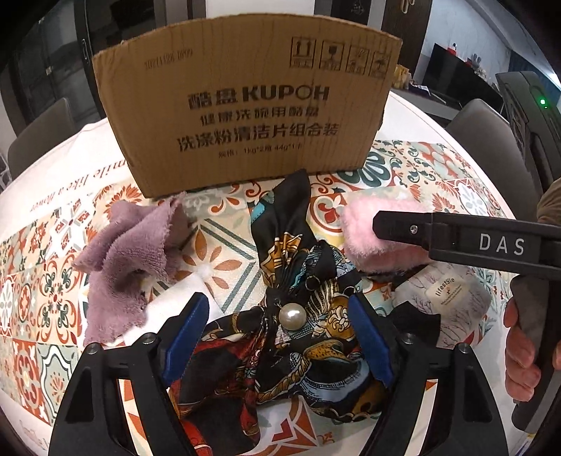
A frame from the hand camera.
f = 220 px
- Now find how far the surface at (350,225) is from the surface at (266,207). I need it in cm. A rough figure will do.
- 6cm
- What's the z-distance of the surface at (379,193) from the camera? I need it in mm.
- 206mm
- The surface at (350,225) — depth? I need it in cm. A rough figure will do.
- 15cm
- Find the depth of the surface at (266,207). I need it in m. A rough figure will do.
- 0.15m
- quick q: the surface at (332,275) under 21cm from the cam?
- yes
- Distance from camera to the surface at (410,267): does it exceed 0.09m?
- yes
